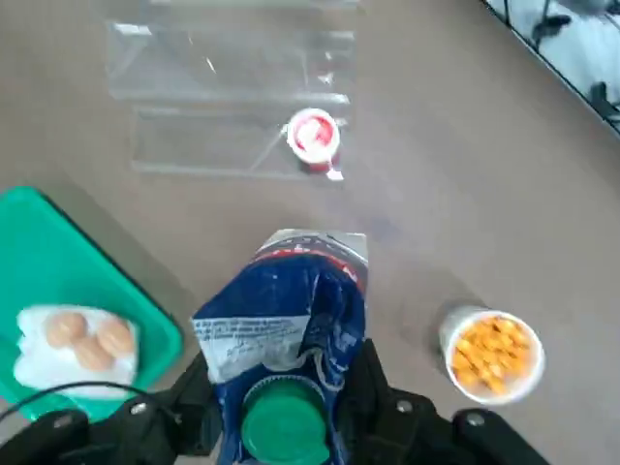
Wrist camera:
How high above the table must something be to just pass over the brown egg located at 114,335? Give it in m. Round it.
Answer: 0.03 m
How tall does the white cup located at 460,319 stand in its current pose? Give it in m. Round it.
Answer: 0.07 m
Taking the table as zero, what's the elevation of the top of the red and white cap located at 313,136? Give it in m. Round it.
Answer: 0.11 m
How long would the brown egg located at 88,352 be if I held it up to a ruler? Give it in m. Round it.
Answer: 0.05 m
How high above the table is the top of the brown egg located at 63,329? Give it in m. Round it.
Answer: 0.05 m
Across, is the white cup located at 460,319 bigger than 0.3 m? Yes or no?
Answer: no
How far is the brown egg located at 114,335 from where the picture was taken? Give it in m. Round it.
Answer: 0.53 m
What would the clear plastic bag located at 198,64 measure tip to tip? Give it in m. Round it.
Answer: 0.35 m
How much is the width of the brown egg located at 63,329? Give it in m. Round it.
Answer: 0.06 m
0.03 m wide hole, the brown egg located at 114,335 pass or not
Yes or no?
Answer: no
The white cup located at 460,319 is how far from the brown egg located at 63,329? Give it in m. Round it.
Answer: 0.54 m
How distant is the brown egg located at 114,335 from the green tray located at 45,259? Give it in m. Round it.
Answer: 0.16 m
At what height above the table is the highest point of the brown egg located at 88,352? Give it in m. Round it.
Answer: 0.04 m
